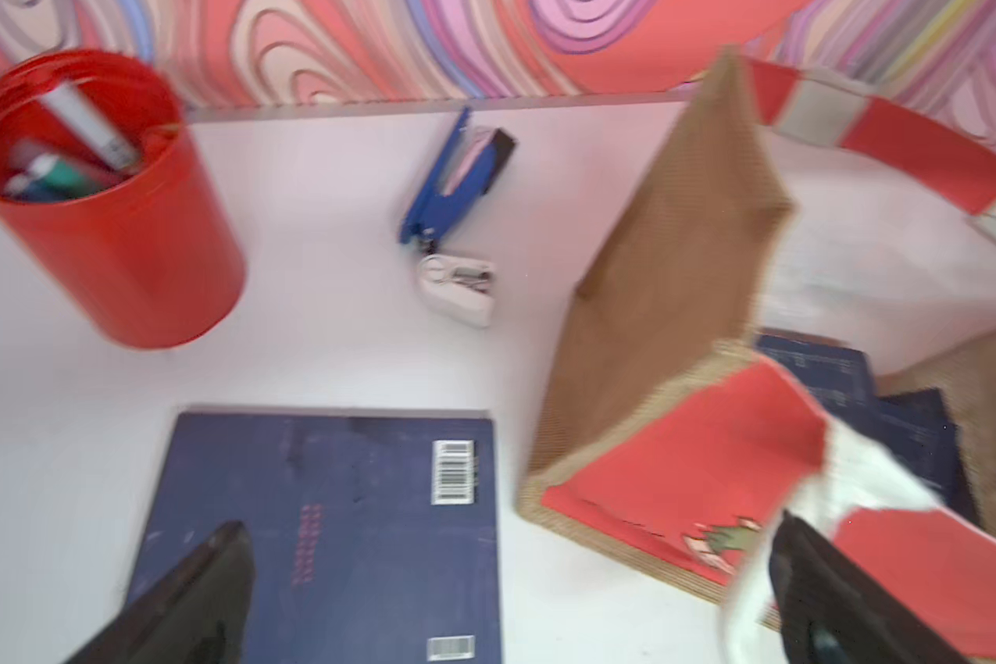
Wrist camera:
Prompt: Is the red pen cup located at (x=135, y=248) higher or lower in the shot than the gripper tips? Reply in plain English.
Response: The red pen cup located at (x=135, y=248) is higher in the shot.

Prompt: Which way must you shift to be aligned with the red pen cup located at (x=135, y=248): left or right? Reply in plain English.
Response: Left for the red pen cup.

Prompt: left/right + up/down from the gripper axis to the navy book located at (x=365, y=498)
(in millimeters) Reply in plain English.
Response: The in-plane displacement from the gripper axis to the navy book located at (x=365, y=498) amounts to 91 millimetres to the left and 196 millimetres down.

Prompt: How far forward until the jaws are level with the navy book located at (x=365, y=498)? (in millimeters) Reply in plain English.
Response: Roughly 173 millimetres ahead of the tips.

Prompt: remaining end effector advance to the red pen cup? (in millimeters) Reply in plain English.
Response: The red pen cup: 195 millimetres.

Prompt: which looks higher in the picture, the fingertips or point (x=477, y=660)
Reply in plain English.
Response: In the picture, the fingertips appear higher than point (x=477, y=660).

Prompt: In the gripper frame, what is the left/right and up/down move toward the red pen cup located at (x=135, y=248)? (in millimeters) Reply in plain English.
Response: Move 202 millimetres to the left and 38 millimetres down.

